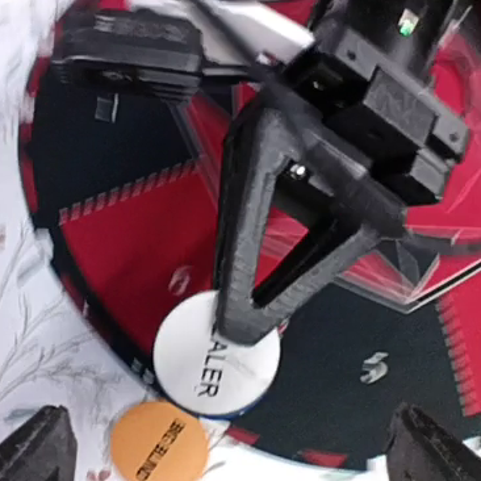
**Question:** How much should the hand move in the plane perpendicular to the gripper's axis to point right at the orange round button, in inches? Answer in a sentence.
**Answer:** The end effector points straight at the orange round button after shifting 1 in left and 4 in down.

